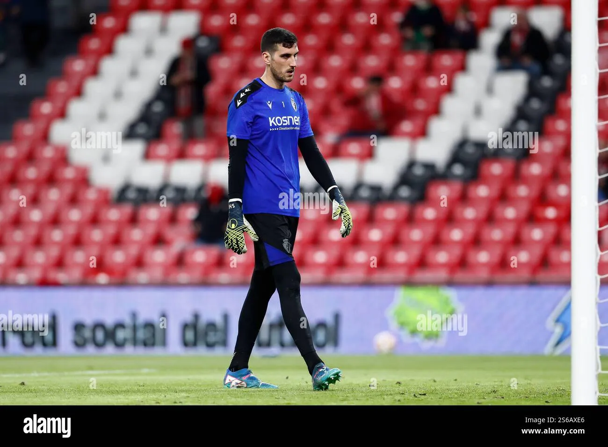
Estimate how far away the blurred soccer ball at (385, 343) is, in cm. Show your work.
Endpoints: (385, 330), (385, 354)
True span ≈ 27.0 cm
Span in pixels = 354 − 330 = 24 px
Focal length ≈ 1030 px
Depth = focal length × true span / span in pixels = 1030 × 27.0 / 24 = 1158.8 cm
